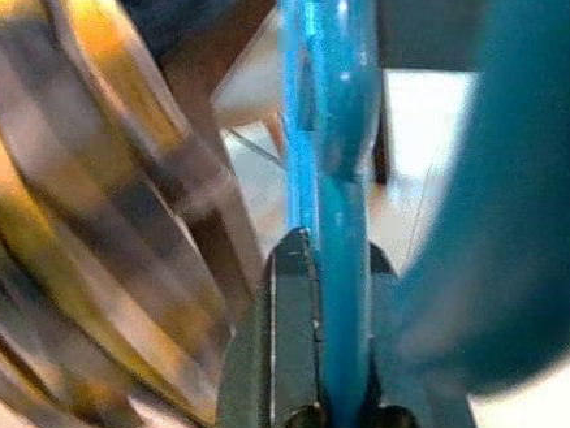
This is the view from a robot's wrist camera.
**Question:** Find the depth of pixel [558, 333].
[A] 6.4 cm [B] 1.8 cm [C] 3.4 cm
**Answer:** [A]

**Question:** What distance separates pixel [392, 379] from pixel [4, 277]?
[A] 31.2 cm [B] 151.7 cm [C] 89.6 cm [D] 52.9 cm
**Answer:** [A]

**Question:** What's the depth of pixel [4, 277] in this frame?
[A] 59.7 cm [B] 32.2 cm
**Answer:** [B]

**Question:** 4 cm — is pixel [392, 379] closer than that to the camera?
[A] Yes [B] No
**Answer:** [B]

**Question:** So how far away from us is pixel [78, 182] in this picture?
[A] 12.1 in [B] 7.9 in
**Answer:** [A]

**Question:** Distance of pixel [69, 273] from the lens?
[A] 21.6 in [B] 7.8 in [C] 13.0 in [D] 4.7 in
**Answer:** [C]

